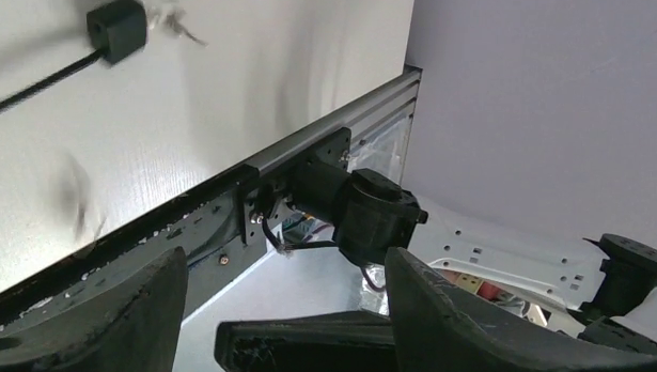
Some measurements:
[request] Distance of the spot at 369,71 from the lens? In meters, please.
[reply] 0.601 m
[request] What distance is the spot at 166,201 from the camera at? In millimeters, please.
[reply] 395 mm
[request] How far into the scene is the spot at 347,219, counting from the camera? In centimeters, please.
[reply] 46.4 cm
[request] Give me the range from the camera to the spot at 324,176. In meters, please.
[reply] 0.499 m
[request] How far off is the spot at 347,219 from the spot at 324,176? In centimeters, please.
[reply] 6.0 cm
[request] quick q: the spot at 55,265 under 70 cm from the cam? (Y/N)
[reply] Y
